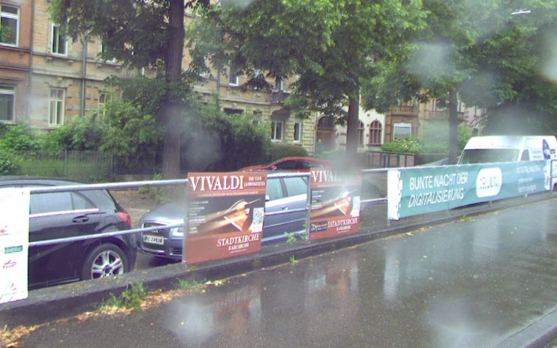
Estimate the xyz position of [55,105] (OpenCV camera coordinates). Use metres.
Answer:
(-11.33, -3.31, 26.94)

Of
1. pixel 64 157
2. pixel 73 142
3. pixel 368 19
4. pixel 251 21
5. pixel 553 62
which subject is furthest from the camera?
pixel 553 62

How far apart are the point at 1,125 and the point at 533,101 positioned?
31551 mm

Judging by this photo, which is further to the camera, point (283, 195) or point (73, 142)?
point (73, 142)

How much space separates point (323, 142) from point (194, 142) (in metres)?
23.2

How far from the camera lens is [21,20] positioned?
2486 centimetres

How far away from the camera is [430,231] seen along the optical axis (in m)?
8.86

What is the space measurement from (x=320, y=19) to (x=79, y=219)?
7.09 m

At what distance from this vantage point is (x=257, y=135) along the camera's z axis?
28.5 meters

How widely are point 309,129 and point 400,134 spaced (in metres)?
14.1

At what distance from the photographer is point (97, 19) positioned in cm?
1566

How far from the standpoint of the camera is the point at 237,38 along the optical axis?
23.3 meters

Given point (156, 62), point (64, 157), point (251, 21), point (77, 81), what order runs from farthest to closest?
1. point (77, 81)
2. point (64, 157)
3. point (156, 62)
4. point (251, 21)

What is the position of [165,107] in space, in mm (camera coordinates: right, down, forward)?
(-3151, -1787, 15295)

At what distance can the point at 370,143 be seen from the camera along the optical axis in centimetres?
5198

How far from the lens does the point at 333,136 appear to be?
158ft

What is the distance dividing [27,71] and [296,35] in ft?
58.0

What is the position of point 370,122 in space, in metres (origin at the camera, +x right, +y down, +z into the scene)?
(7.90, -4.41, 51.61)

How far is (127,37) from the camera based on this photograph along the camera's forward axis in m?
15.8

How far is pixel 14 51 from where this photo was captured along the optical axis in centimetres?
2465

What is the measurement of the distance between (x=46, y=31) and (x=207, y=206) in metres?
24.2

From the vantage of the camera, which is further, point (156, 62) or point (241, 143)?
point (241, 143)

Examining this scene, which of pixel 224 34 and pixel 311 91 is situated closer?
pixel 224 34
